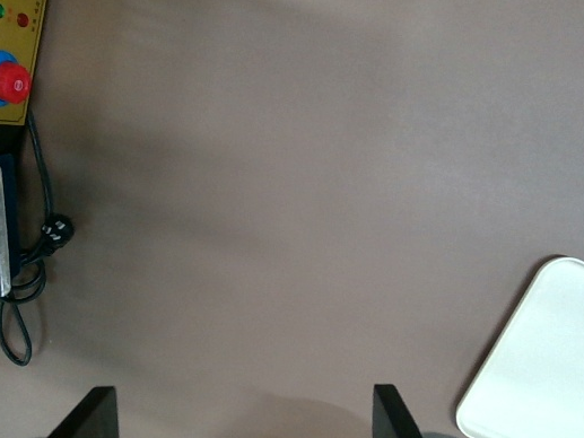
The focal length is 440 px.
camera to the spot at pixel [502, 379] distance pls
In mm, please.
About 525 mm.
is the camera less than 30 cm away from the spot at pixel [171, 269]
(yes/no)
No.
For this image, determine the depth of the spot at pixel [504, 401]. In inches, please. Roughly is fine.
About 21 in.
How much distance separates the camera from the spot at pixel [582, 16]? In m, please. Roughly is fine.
About 0.46 m.
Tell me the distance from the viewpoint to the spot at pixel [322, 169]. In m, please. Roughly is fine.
About 0.50 m.
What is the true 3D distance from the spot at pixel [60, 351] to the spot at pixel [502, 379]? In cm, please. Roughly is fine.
About 56 cm.
